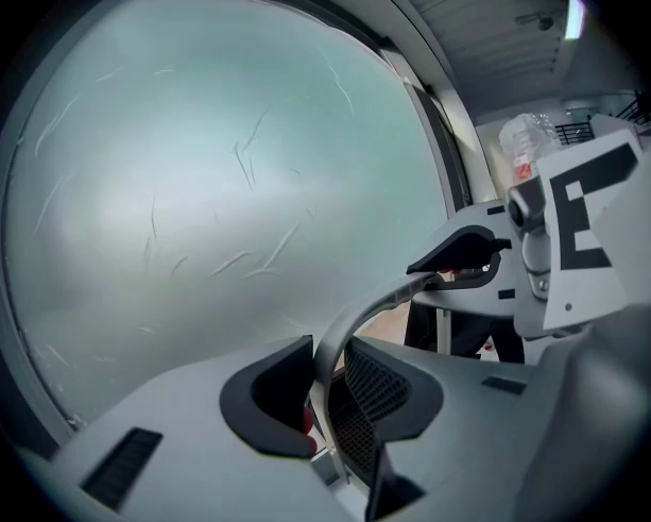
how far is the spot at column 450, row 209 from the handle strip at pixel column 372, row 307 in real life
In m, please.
Around 1.117 m
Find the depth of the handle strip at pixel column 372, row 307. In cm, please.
Around 10.8 cm
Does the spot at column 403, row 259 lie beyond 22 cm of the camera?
Yep
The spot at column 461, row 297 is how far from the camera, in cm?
Around 9.8 cm
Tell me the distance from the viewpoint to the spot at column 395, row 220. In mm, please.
Around 442 mm
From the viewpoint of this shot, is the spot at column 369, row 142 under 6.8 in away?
Nope
